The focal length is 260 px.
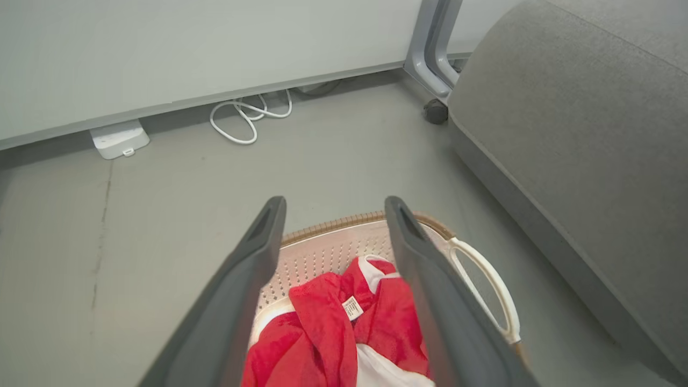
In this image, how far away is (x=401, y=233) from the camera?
82 mm

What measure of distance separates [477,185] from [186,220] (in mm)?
583

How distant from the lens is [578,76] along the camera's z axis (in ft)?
0.992

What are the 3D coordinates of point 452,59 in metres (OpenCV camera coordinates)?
(0.325, -0.378, 0.777)

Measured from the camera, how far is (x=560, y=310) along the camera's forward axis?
41.5 centimetres

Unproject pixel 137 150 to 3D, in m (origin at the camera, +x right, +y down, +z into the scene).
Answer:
(-0.446, -0.076, 0.549)

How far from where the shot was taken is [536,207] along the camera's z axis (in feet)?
1.276

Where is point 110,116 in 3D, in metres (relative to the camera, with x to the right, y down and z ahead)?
(-0.462, -0.137, 0.496)

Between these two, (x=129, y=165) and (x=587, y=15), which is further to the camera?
(x=129, y=165)

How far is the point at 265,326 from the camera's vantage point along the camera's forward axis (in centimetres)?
35.6

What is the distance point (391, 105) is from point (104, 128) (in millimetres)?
663

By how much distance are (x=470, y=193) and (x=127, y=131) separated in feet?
2.424

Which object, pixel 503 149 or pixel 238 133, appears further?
pixel 238 133

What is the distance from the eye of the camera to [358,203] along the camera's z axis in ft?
1.689

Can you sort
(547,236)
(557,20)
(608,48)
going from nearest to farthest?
1. (608,48)
2. (557,20)
3. (547,236)

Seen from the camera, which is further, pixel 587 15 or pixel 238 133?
pixel 238 133

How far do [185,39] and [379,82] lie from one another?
50.3cm

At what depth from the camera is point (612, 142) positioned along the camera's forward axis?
28.3cm

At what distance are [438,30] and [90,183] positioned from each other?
2.823ft

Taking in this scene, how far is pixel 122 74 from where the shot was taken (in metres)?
0.452

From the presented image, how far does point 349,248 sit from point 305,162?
0.879 ft

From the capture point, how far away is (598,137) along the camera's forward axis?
0.967ft

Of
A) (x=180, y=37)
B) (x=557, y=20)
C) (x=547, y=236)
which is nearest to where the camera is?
(x=557, y=20)
